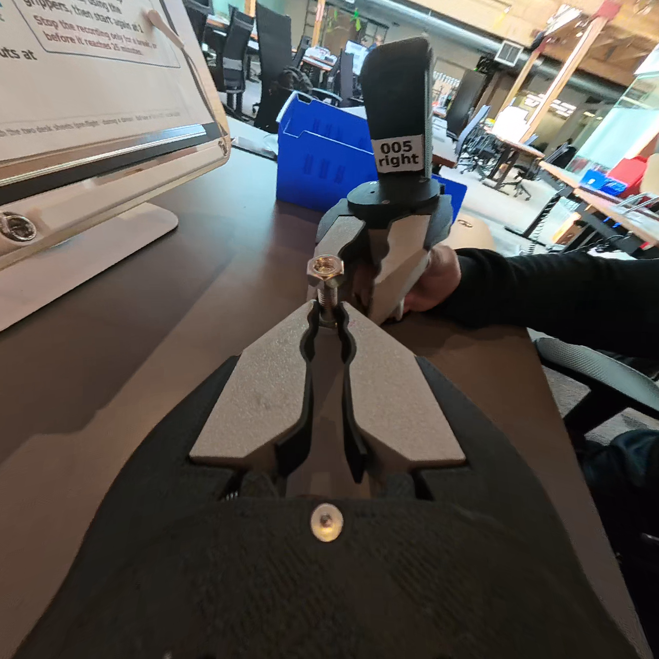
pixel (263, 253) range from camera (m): 0.317
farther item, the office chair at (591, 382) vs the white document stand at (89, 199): office chair
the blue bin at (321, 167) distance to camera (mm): 387
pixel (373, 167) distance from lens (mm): 382
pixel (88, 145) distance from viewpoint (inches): 6.2
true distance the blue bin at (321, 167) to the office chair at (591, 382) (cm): 53.0
